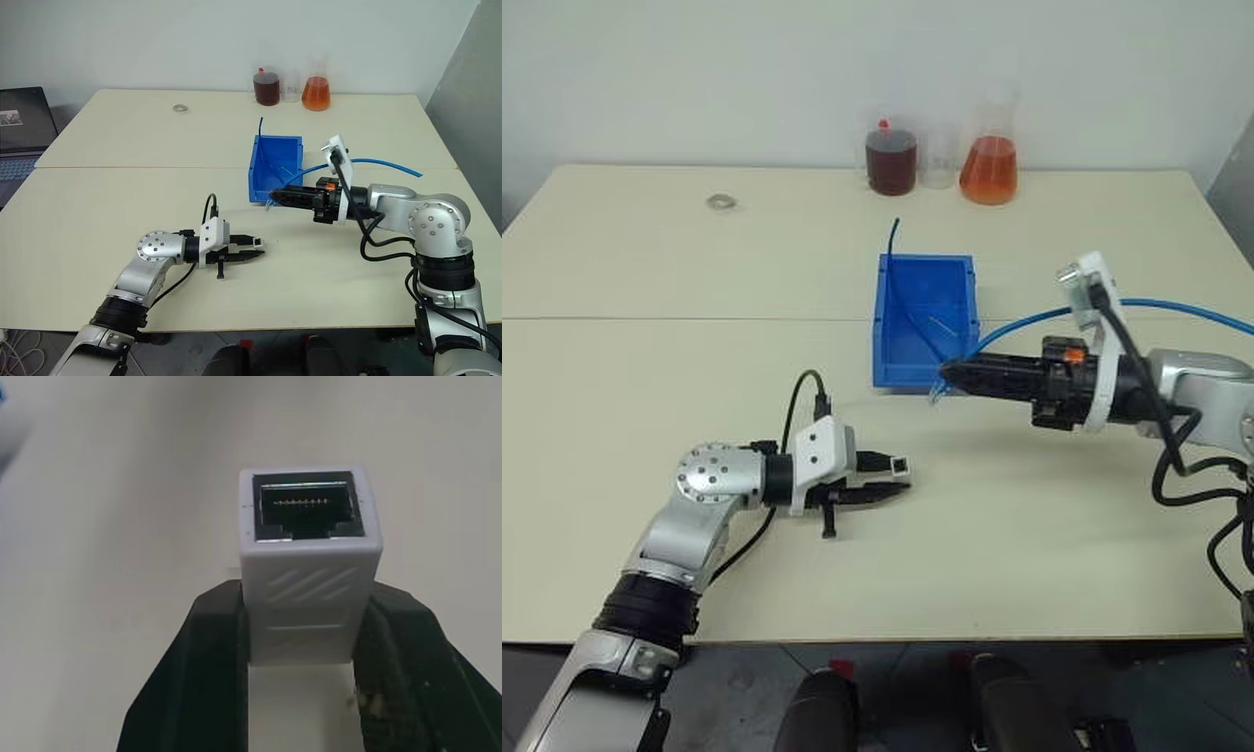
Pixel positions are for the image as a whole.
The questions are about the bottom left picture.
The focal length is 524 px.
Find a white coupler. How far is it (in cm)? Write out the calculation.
Pixel: (305, 560)
Edge pixels: (240, 568), (378, 563)
Span in the image = √((378 − 240)² + (568 − 563)²) = 138 px
Actual span ≈ 2.0 cm
Depth = focal length × actual span / span in the image = 524 × 2.0 / 138 = 7.6 cm
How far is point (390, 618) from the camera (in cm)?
7.9
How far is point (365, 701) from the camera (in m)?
0.086
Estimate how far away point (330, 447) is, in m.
0.183
